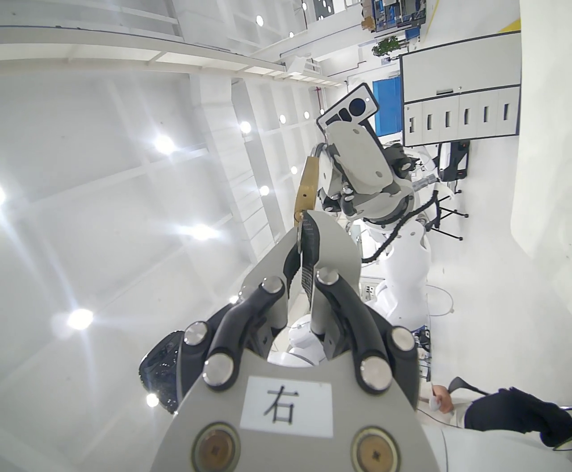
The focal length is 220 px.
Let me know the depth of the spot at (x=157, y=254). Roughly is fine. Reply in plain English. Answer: Approximately 3.3 m.
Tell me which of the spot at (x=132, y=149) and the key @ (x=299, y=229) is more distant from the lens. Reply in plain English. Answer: The spot at (x=132, y=149).
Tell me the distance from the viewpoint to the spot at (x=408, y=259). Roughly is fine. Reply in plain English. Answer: Around 0.4 m.
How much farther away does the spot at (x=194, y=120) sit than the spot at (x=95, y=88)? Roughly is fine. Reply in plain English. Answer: Estimated 1.3 m.
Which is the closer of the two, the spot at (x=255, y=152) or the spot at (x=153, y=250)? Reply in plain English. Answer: The spot at (x=153, y=250) is closest.
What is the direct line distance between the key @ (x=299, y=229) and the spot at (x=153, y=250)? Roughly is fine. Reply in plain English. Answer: About 3.8 m apart.
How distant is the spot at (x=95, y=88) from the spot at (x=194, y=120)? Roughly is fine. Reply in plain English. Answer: Straight line: 1.6 m.
